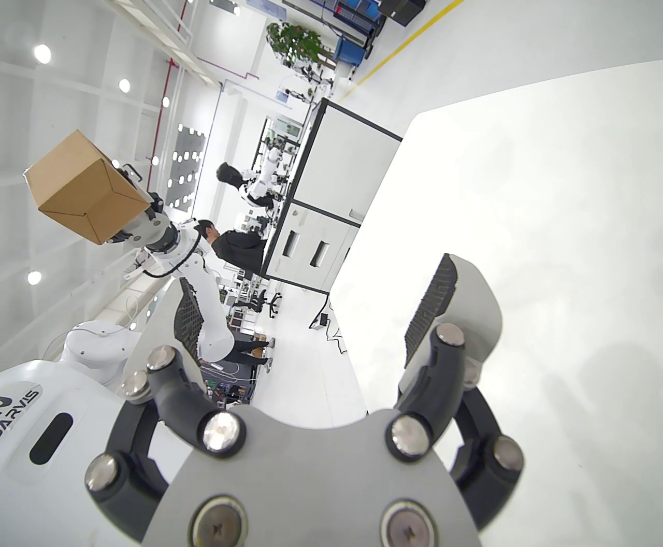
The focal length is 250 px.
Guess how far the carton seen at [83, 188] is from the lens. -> about 25.5 centimeters
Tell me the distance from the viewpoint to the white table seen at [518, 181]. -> about 31.8 centimeters
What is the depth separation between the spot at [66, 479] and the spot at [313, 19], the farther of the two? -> about 375.7 centimeters
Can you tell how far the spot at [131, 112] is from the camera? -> about 406.9 centimeters
